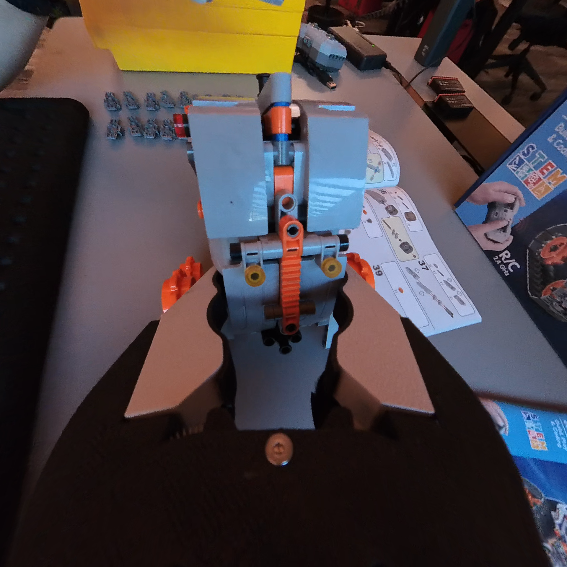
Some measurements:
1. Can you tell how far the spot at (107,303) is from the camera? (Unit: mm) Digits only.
196
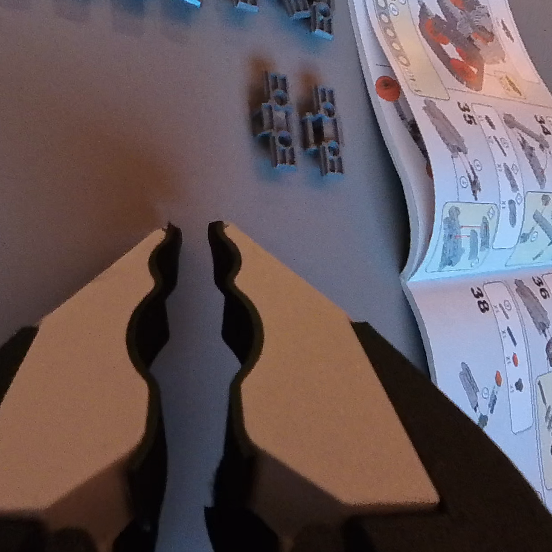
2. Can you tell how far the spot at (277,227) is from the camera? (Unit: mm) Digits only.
184
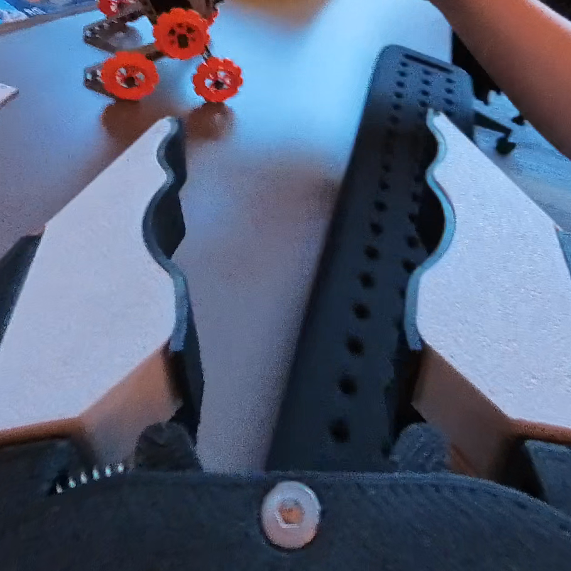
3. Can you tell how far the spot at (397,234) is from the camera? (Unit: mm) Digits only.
317
